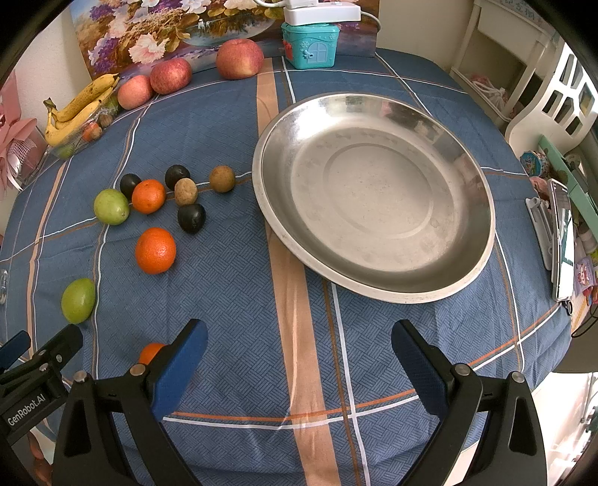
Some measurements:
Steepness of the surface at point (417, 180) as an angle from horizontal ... 1°
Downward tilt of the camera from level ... 68°
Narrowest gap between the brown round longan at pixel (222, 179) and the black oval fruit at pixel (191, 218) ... 2.0 centimetres
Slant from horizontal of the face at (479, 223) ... 61°
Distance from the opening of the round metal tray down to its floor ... 3.0 centimetres
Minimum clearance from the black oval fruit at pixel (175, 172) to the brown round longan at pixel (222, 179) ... 3.1 centimetres
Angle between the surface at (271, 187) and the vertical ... 32°
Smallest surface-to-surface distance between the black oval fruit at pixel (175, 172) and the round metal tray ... 7.3 centimetres
